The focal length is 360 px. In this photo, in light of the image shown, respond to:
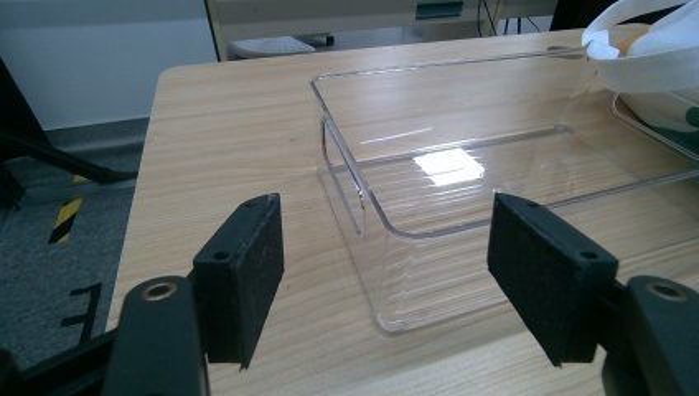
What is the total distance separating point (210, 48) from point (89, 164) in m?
0.57

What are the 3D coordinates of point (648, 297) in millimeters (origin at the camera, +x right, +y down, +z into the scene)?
(51, 17, 61)

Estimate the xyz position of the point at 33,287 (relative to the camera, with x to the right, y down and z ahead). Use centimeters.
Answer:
(-83.8, 23.8, 94.1)

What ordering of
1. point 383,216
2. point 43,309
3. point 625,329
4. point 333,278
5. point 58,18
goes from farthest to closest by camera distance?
1. point 58,18
2. point 43,309
3. point 333,278
4. point 383,216
5. point 625,329

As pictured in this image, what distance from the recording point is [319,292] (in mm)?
211

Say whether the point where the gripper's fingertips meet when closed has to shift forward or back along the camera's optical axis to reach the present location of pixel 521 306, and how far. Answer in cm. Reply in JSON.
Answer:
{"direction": "back", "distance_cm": 2.7}

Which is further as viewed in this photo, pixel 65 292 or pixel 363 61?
pixel 65 292

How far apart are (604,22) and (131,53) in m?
1.36

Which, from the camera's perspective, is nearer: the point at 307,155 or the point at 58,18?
the point at 307,155

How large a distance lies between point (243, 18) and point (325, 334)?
1.37 meters

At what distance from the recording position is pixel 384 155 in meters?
0.31

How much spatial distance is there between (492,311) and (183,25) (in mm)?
1369

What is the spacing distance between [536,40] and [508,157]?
0.35 metres

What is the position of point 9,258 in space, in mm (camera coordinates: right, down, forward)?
(-968, 171, 1009)

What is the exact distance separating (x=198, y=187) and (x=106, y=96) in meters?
1.30

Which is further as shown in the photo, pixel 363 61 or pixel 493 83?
pixel 363 61

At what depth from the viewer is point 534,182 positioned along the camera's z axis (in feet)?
0.95

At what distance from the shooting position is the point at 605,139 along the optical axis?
33.2 centimetres

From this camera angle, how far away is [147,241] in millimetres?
238

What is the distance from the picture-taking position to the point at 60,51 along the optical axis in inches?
45.15

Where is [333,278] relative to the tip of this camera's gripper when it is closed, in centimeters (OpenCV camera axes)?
(-1.9, 4.1, 10.5)

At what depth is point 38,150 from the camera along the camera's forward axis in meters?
1.06

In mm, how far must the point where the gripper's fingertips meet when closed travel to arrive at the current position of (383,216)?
34

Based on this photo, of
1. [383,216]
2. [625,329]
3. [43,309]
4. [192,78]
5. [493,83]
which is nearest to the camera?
[625,329]

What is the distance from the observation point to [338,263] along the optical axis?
0.746 feet

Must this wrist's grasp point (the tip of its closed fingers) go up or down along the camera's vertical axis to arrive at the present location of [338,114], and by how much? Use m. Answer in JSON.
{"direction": "up", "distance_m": 0.070}

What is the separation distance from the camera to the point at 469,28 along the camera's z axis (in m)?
1.69
